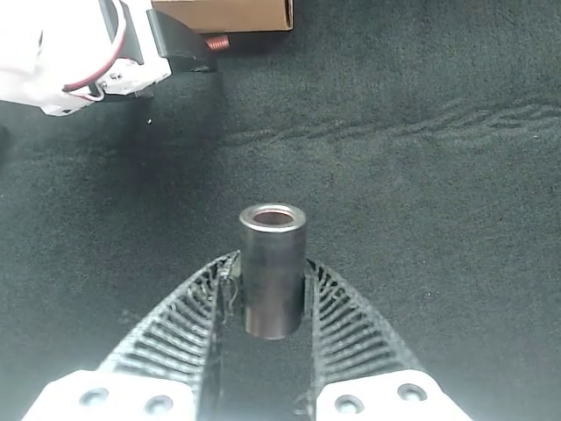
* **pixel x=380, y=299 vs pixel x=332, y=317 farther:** pixel x=380, y=299
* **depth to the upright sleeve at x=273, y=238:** 0.106 m
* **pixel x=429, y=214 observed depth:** 0.255 m
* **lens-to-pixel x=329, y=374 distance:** 0.083 m
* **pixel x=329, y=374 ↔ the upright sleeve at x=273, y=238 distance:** 0.037 m
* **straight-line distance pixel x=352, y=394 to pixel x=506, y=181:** 0.226 m
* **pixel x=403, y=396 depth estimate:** 0.076 m
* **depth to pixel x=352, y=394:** 0.075 m
